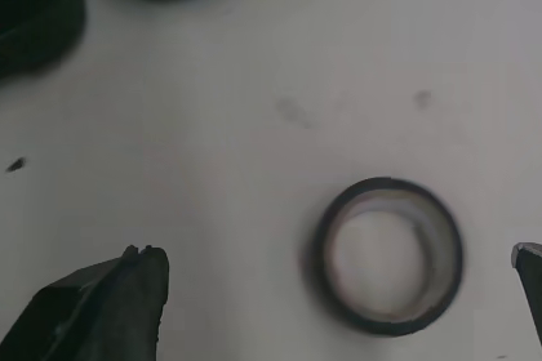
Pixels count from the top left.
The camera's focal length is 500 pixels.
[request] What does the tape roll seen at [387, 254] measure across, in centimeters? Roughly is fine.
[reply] 5
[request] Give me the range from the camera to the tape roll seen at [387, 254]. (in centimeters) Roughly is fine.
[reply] 17
